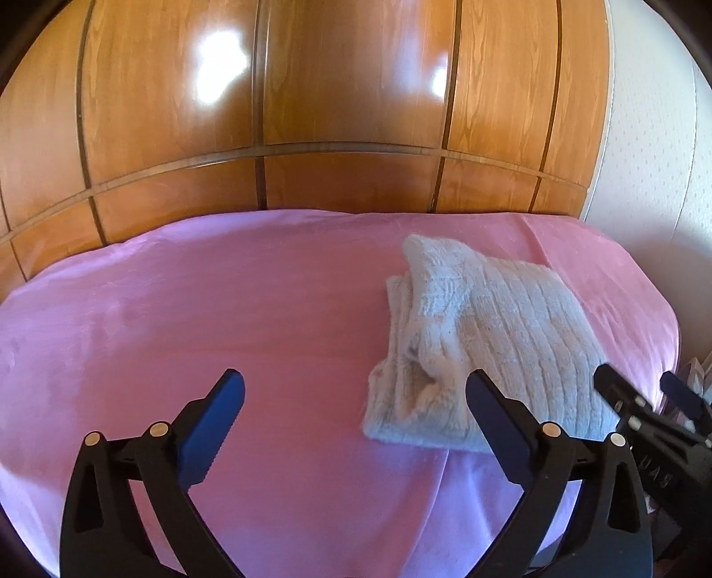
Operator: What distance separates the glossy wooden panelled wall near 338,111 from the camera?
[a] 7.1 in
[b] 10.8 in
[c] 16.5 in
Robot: [c]
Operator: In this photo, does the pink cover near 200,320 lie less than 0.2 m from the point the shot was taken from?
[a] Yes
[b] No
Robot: [b]
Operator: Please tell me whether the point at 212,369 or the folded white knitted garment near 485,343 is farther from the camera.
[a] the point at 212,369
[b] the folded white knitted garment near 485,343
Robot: [a]
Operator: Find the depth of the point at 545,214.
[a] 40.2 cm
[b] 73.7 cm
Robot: [b]
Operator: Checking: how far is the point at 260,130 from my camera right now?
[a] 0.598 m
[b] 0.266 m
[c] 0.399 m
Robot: [c]
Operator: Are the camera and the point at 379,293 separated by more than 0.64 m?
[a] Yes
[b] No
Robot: [b]
